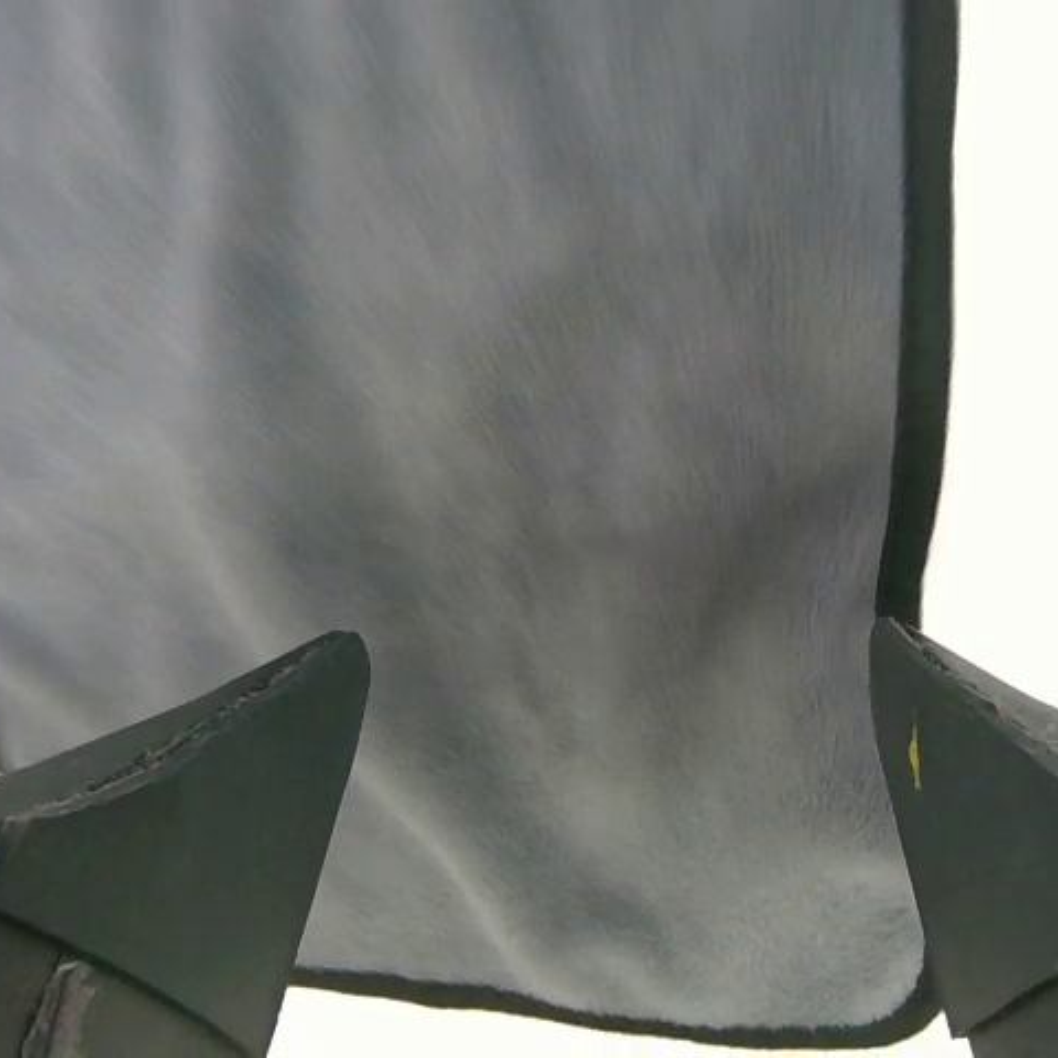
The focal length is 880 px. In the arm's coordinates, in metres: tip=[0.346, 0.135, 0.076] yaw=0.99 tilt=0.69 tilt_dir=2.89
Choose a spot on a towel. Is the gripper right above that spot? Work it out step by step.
Towel: at (512, 441)
Spot straight below the gripper: (675, 578)
Gap right in the image ≈ -0.036 m
Gap up in the image ≈ 0.029 m
Image right, in the arm's axes = (cos(yaw), sin(yaw)) = (cos(0.99), sin(0.99)) = (0.549, 0.836)
Image up, in the arm's axes = (-sin(yaw), cos(yaw)) = (-0.836, 0.549)
Move = gap right · image right + gap up · image up = -0.036 · (0.549, 0.836) + 0.029 · (-0.836, 0.549) = (-0.044, -0.014) m
New position = tip + move = (0.346, 0.135) + (-0.044, -0.014) = (0.302, 0.121) m
Length of the move = √((-0.044)² + (-0.014)²) = 0.046 m
Lined up (within 0.02 m)? 0.046 ≥ 0.02, so no
